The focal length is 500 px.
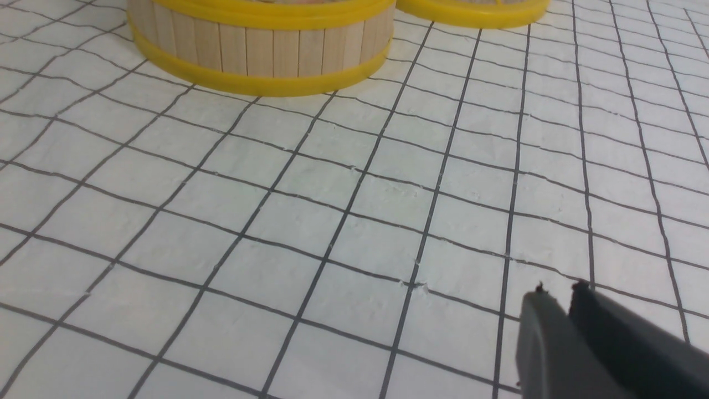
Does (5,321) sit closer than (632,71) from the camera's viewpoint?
Yes

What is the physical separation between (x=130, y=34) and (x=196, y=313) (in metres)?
0.288

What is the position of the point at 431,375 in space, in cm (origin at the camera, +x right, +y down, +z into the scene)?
(3.0, 7.6, 22.9)

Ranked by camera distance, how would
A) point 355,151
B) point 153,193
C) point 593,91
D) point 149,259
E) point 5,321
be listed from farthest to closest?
point 593,91
point 355,151
point 153,193
point 149,259
point 5,321

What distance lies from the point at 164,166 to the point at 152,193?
2.4 centimetres

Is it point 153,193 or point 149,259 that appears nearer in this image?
point 149,259

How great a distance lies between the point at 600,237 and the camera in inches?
12.22

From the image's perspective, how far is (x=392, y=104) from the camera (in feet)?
1.285

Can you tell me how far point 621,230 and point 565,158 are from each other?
0.238ft

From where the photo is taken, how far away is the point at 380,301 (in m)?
0.255

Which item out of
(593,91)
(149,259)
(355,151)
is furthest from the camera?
(593,91)

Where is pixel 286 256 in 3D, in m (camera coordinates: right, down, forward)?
(-0.042, 0.025, 0.269)

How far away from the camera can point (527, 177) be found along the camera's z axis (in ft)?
1.133

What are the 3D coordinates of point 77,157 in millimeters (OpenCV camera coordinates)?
(-173, -31, 303)

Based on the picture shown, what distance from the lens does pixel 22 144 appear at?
1.000 ft

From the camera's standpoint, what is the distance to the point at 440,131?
0.373 metres

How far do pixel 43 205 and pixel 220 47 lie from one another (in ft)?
0.503

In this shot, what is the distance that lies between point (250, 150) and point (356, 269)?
117 millimetres

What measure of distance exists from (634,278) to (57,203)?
324mm

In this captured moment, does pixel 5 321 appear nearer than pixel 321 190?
Yes

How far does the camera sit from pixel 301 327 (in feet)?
0.782

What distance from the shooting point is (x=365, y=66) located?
404 millimetres

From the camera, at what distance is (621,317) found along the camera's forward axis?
95 mm
